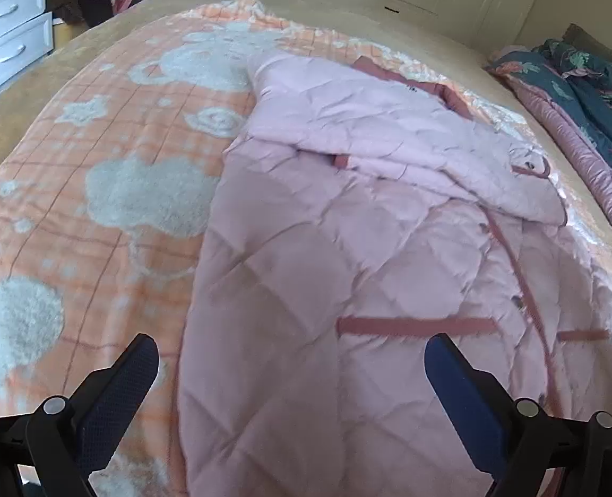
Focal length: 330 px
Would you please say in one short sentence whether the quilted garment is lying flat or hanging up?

The quilted garment is lying flat.

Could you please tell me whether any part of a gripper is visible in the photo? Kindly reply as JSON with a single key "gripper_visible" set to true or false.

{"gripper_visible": true}

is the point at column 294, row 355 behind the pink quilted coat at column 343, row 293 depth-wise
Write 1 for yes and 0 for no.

0

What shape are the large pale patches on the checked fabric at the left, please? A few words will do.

Puffy cloud shapes

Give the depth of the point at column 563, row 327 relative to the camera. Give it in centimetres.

The depth is 26.0 cm.

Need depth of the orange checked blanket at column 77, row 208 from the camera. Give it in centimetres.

It's 22.1 cm away.

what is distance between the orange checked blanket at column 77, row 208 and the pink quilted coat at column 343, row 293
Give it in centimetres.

22.2 cm

